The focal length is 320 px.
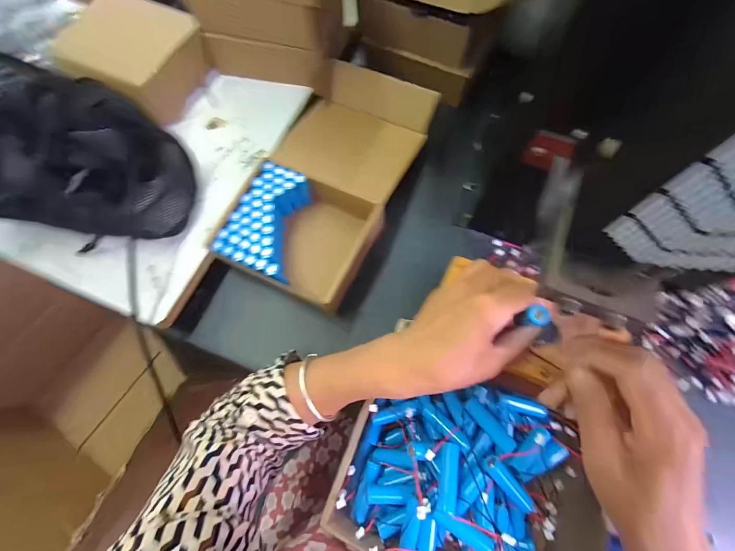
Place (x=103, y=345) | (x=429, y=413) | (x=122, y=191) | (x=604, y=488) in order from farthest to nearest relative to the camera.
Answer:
(x=103, y=345), (x=122, y=191), (x=429, y=413), (x=604, y=488)

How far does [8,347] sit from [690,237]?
750mm

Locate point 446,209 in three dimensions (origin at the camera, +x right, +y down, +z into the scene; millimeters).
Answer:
(102, -85, 412)

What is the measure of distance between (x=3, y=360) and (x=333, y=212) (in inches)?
21.27

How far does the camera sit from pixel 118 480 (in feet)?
1.094

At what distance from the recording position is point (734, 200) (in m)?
0.106

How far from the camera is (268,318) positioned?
44.3 cm

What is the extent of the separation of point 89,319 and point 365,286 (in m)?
0.539

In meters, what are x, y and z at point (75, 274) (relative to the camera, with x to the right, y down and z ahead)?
(-0.330, -0.001, 0.362)

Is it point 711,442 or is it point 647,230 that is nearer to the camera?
point 647,230

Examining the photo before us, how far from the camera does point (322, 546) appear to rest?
0.259 m

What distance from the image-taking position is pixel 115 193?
1.162ft

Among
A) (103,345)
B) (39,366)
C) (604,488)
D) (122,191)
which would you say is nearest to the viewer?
(604,488)

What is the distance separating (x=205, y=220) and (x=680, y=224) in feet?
1.368

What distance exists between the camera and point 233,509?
0.723 feet

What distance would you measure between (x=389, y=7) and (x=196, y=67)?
0.268 m

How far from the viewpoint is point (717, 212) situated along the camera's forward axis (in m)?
0.113

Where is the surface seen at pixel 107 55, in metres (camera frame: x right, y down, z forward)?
(-0.398, -0.338, 0.491)

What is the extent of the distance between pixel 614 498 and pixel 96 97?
56.8 centimetres

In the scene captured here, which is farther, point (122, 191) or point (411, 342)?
point (122, 191)

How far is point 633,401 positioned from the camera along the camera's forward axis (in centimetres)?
18.1

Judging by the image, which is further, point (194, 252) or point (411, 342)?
point (194, 252)

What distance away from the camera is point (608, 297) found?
17.1cm
